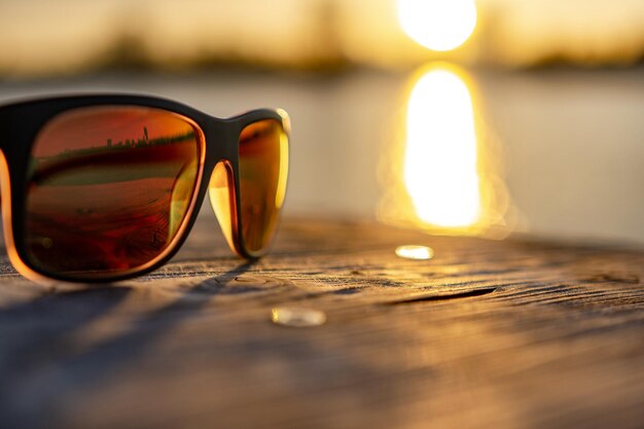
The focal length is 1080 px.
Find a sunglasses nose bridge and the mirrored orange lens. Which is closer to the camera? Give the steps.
Sunglasses nose bridge: pixel (219, 143), depth ≈ 35.4 cm
Mirrored orange lens: pixel (109, 188), depth ≈ 31.6 cm
Depths: 31.6 < 35.4
Closer: mirrored orange lens
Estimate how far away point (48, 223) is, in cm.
30.4
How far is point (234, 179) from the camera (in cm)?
37.1
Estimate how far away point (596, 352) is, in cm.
25.8
